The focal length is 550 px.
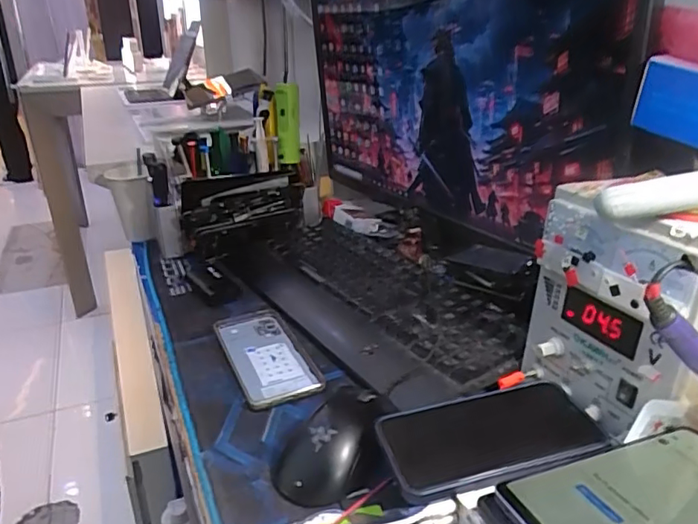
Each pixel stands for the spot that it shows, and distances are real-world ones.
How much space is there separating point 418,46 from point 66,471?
1.819 meters

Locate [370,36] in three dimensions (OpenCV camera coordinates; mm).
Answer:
(33, -338, 830)

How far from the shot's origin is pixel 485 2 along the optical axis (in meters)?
0.584

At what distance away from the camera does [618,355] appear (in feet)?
1.391

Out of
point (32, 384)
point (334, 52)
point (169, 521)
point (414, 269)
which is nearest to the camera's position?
point (414, 269)

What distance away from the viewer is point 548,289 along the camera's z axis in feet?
1.574

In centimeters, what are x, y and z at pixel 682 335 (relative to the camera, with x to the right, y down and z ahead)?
(19.3, 4.2, 32.0)

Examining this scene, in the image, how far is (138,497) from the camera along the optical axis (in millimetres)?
1236

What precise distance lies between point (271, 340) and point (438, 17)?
439mm

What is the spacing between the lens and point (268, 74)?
2.208m

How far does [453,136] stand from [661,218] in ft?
1.289

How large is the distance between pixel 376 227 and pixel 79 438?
4.884 ft

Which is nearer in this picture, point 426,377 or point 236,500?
point 236,500

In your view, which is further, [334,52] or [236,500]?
[334,52]

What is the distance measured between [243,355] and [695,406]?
16.41 inches

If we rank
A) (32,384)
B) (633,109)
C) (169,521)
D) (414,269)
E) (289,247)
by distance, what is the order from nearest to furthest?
1. (633,109)
2. (414,269)
3. (289,247)
4. (169,521)
5. (32,384)

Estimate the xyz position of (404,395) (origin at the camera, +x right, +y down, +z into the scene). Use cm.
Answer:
(5.1, 12.3, 50.9)

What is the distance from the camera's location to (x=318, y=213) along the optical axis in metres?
0.914

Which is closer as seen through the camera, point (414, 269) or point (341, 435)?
point (341, 435)

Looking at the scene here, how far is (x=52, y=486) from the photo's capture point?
72.57 inches

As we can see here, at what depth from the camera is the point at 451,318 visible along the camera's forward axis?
0.604m

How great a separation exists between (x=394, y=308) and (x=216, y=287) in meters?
0.246

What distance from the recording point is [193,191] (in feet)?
2.615
